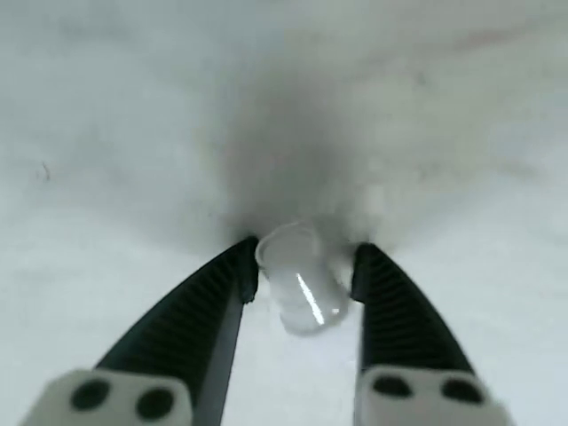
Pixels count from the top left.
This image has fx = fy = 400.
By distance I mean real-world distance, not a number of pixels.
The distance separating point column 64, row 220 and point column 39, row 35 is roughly 4.9 centimetres.
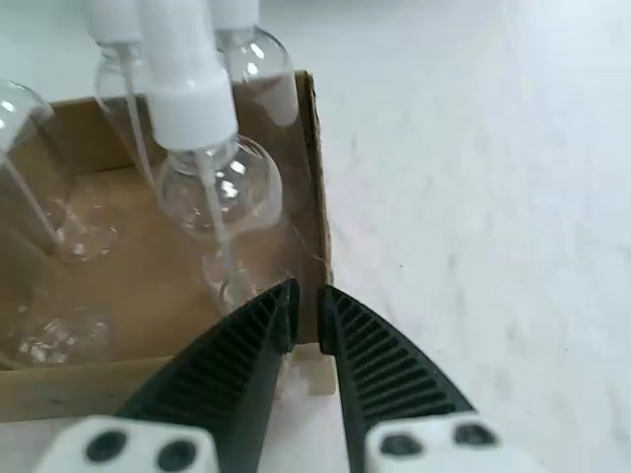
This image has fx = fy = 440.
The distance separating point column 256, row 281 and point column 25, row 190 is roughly 12.6 centimetres.
